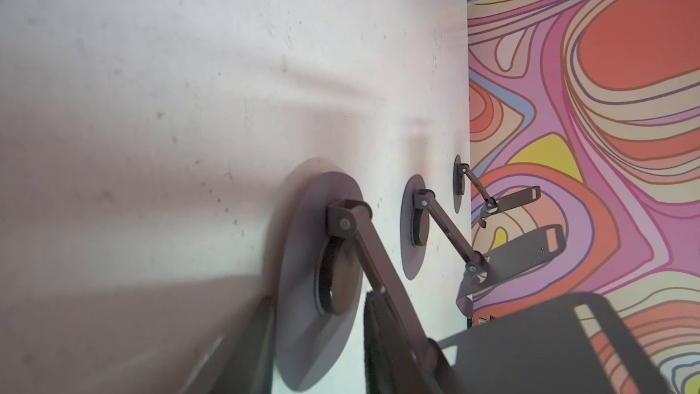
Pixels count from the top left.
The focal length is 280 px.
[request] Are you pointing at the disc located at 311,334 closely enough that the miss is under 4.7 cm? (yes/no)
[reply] Yes.
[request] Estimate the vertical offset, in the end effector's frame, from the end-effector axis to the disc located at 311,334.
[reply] Down: 2.4 cm.
